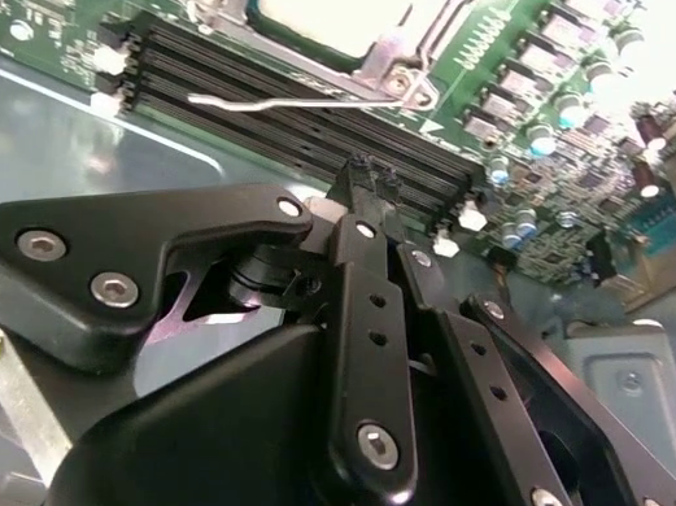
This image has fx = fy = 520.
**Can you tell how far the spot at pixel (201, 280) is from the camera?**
Around 100 mm.

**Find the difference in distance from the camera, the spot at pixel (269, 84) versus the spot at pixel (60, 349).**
The spot at pixel (269, 84) is farther by 121 mm.

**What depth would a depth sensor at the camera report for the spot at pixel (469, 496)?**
About 73 mm from the camera.

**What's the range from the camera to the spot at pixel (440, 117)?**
191 mm, roughly.

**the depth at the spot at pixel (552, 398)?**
Close to 102 mm.

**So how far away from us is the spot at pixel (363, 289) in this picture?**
93 mm from the camera.

